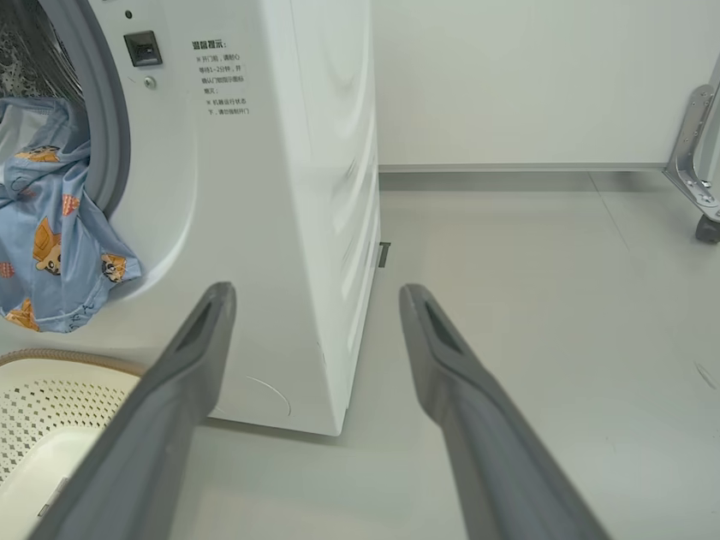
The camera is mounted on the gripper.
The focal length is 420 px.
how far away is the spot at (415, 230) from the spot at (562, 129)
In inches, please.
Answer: ~13.7 inches
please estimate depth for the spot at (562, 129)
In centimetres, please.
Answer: ~87.5 centimetres
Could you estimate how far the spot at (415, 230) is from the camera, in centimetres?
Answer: ~89.3 centimetres
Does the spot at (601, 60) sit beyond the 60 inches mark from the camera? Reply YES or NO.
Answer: NO
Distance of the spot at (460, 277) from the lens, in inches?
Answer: ~30.5 inches
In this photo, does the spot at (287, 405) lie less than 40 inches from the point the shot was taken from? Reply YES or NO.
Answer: YES
